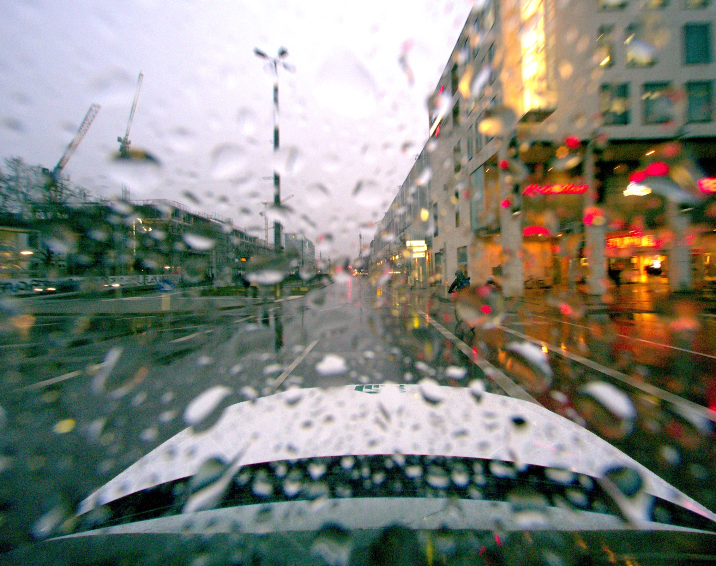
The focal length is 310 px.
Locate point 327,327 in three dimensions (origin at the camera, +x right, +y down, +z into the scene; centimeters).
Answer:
(-84, 126, 895)

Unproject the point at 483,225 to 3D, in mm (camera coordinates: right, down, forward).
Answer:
(9140, -4164, 21622)

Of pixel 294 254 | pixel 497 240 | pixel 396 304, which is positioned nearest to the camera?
pixel 497 240

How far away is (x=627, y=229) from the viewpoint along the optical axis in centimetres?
2128

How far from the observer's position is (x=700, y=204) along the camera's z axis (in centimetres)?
2015

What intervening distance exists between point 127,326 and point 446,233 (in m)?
25.6

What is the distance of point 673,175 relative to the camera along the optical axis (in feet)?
56.5

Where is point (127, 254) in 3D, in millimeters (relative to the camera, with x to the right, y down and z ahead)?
(-8779, -1112, 12233)

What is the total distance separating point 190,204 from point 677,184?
26.7m

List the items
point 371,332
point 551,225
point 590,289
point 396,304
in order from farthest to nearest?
point 396,304, point 551,225, point 590,289, point 371,332

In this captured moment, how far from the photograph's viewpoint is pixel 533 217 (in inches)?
823

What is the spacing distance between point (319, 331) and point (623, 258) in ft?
102

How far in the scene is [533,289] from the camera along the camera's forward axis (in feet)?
77.5

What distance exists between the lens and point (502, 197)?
1835 centimetres

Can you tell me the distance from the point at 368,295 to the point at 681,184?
165 feet

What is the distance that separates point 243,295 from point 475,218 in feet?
59.9

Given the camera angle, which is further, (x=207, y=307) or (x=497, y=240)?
(x=497, y=240)

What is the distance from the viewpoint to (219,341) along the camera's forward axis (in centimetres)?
1352

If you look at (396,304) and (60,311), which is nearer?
(60,311)

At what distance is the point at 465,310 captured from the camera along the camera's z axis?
28.6ft

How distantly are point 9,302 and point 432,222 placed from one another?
103ft

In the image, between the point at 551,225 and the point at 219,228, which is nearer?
the point at 219,228

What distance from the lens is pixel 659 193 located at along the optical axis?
66.7 ft
